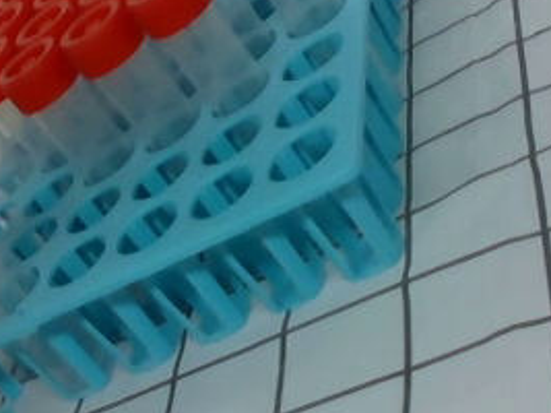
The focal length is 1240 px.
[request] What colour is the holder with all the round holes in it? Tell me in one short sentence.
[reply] The holder is light blue.
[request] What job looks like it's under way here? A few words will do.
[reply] Placing or removing capped tubes
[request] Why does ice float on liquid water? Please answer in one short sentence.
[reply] Ice floats because it is less dense than liquid water.
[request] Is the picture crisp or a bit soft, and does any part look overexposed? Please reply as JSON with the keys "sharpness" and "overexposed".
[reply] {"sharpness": "a bit soft", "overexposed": false}
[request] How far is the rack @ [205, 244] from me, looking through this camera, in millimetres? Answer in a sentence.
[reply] The camera is separated from the rack @ [205, 244] by 393 mm.
